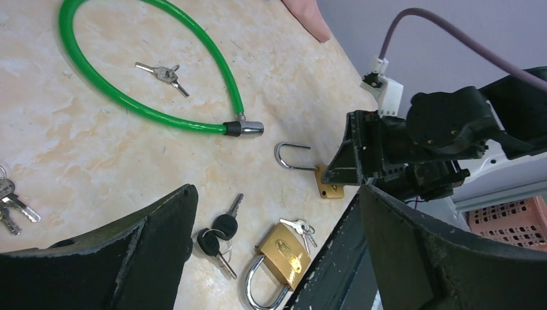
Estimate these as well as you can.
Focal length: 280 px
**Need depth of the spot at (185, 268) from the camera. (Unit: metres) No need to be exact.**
0.27

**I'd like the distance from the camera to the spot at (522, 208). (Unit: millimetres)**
729

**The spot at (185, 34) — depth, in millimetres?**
391

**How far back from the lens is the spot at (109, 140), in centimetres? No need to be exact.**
27

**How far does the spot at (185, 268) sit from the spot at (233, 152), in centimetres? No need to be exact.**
15

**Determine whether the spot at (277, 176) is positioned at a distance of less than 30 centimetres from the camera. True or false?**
False.

